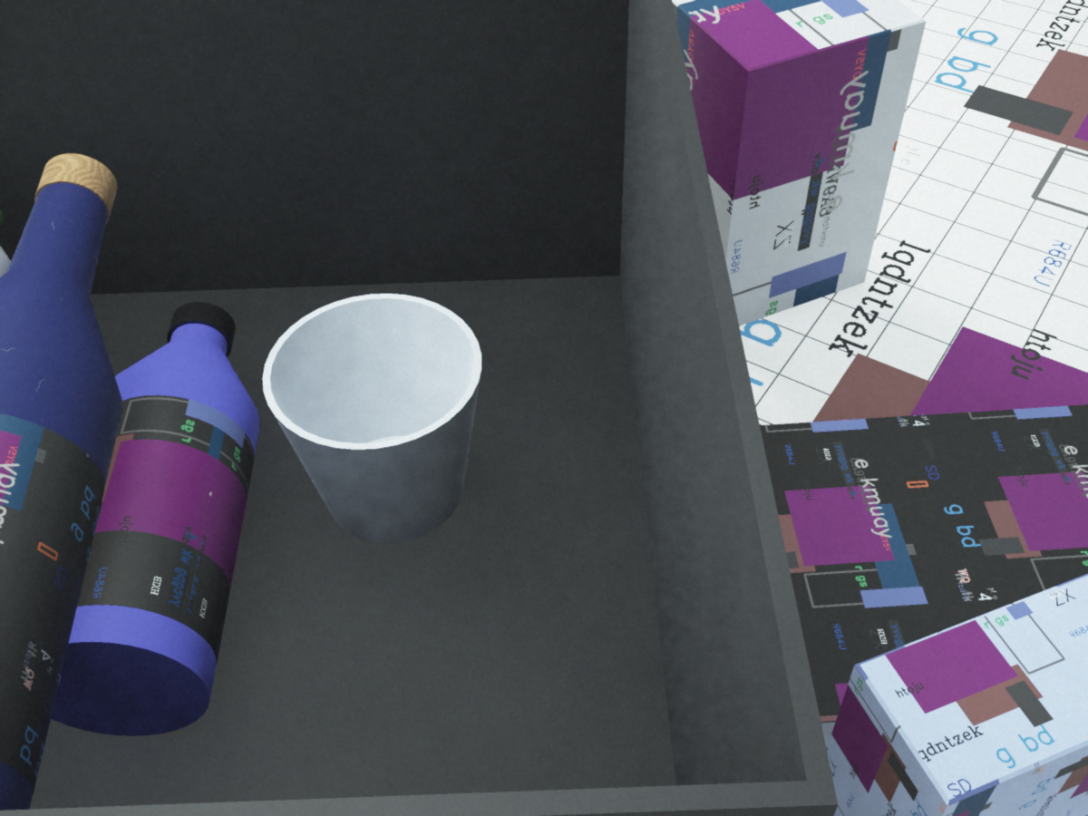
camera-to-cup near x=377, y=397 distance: 540 mm
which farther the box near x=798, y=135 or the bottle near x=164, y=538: the box
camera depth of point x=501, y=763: 446 mm
